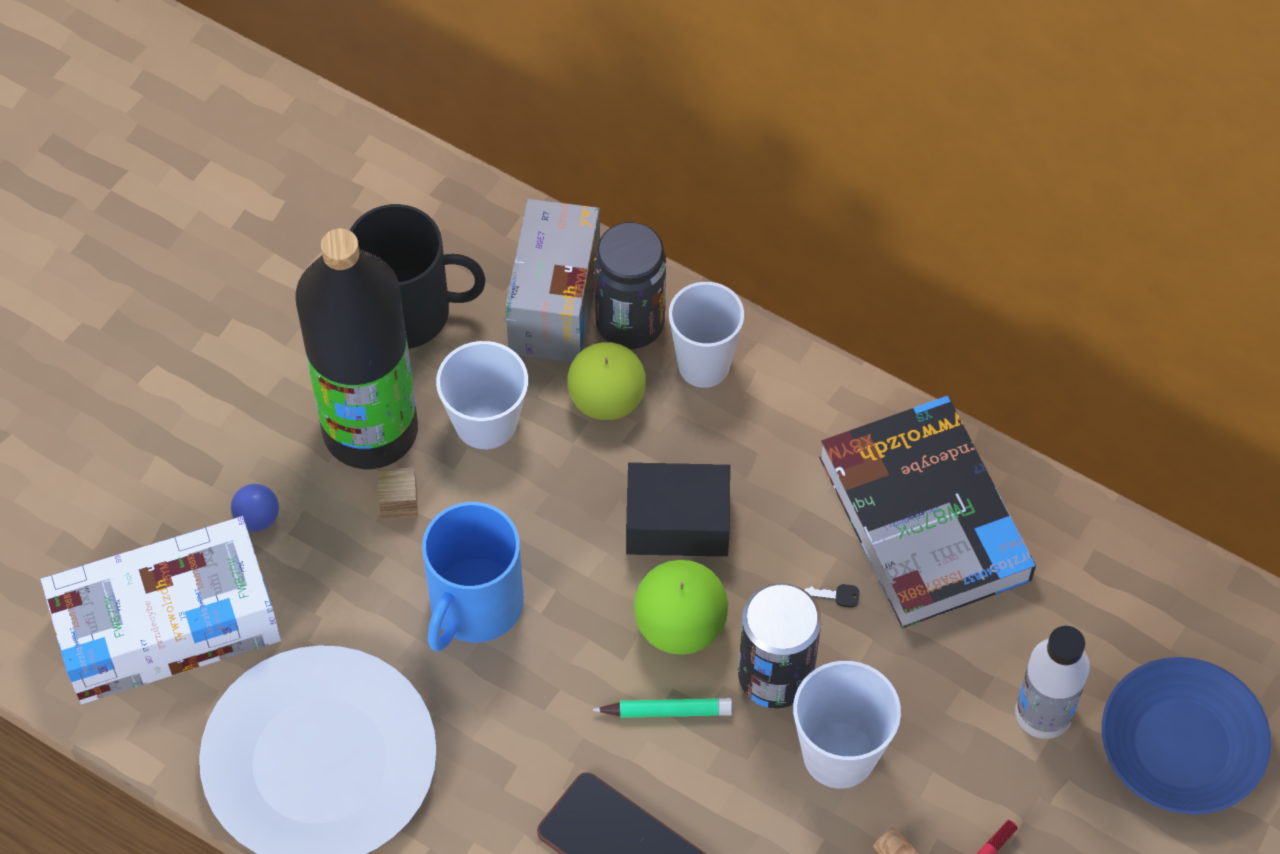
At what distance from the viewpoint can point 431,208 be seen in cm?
269.2

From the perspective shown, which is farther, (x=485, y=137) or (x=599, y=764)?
(x=485, y=137)

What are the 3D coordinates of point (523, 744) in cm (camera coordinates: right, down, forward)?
(-10.0, 27.3, 242.9)

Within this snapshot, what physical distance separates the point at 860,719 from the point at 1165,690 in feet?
0.880

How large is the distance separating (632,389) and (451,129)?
2.028 ft

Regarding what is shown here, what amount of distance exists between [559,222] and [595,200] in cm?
41.8

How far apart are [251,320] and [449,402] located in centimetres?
22.2

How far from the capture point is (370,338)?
7.748 feet

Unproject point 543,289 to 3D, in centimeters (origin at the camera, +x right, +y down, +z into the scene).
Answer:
(-8.7, -12.4, 254.8)

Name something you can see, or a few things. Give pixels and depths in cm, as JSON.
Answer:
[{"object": "mug", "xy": [472, 574], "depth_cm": 250.2}]

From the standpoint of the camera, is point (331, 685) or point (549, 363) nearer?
point (331, 685)

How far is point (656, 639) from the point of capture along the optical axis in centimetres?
242.7

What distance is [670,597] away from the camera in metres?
2.414

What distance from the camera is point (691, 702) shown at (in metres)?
2.432

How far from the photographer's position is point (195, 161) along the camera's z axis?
271.7 cm

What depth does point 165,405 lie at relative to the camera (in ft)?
8.490

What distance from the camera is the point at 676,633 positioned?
241.5 cm

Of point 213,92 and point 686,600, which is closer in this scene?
point 686,600
